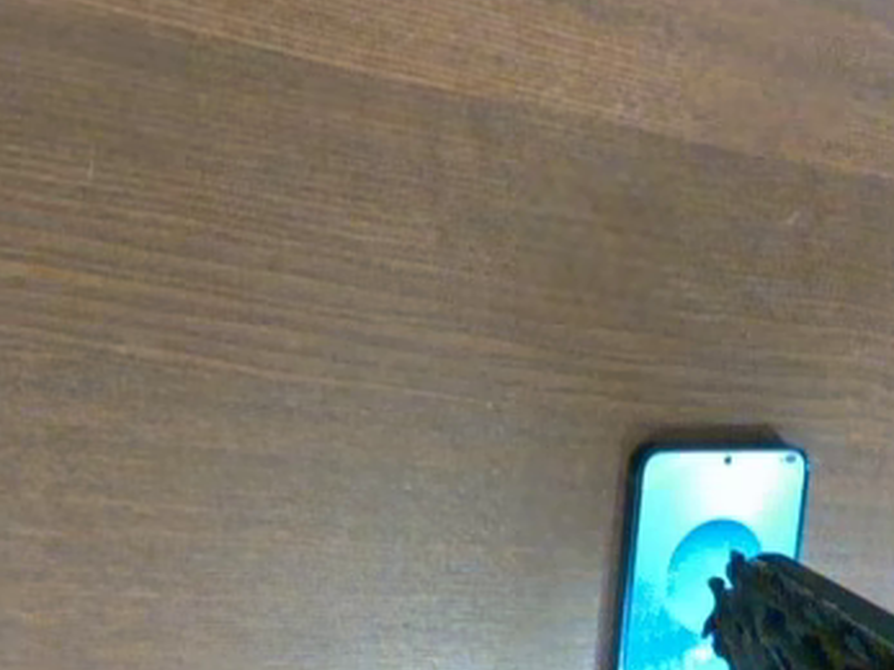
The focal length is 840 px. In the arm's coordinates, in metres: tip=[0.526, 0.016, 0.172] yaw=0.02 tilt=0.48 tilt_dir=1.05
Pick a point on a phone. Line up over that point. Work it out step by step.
Phone: at (720, 496)
Spot straight below the gripper: (201, 372)
Gap right in the image ≈ 0.194 m
Gap up in the image ≈ -0.051 m
Image right, in the arm's axes = (cos(yaw), sin(yaw)) = (cos(0.02), sin(0.02)) = (1.000, 0.020)
Image up, in the arm's axes = (-sin(yaw), cos(yaw)) = (-0.020, 1.000)
Move = gap right × image right + gap up × image up = 0.194 × (1.000, 0.020) + (-0.051) × (-0.020, 1.000) = (0.195, -0.047) m
New position = tip + move = (0.526, 0.016) + (0.195, -0.047) = (0.721, -0.031) m
Length of the move = √(0.195² + (-0.047)²) = 0.201 m
Lined up to begin with (within 0.02 m)? 0.201 ≥ 0.02, so no
